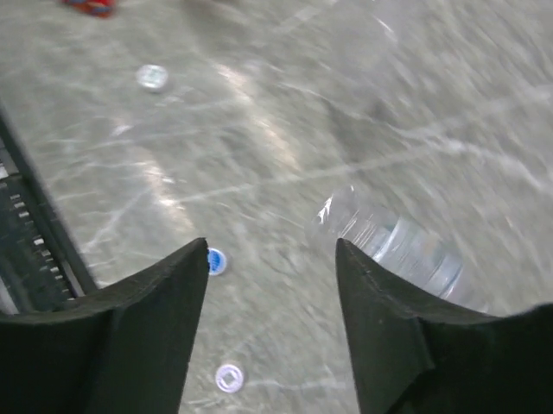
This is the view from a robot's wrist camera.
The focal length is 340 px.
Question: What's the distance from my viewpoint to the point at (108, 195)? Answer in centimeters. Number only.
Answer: 39.9

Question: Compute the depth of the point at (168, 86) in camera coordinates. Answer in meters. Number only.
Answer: 0.407

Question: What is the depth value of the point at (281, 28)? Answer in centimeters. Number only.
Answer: 40.7

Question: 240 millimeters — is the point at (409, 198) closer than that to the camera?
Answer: nope

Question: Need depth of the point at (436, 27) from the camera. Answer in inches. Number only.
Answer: 15.7

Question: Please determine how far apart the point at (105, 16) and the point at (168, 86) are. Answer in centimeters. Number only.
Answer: 12.4

